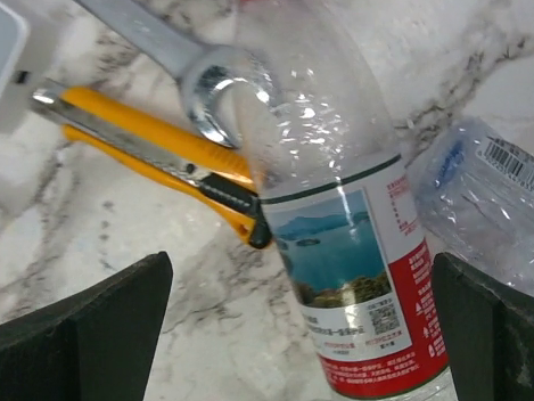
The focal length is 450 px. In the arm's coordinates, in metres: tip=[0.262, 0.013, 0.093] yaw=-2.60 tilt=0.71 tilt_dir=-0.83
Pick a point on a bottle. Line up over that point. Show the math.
Bottle: pixel (319, 140)
Going straight down, the gripper lands at: (311, 248)
Offset right in the image ~ 0.002 m
Offset up in the image ~ 0.041 m
Image right, in the arm's axes = (cos(yaw), sin(yaw)) = (cos(-2.60), sin(-2.60)) = (-0.857, -0.516)
Image up, in the arm's axes = (-sin(yaw), cos(yaw)) = (0.516, -0.857)
Move = offset right * image right + offset up * image up = 0.002 * (-0.857, -0.516) + 0.041 * (0.516, -0.857) = (0.019, -0.036) m
Goal = tip + move = (0.262, 0.013) + (0.019, -0.036) = (0.281, -0.023) m
Length of the move = sqrt(0.019**2 + (-0.036)**2) = 0.041 m
Lined up already (within 0.02 m)? 0.041 >= 0.02, so no
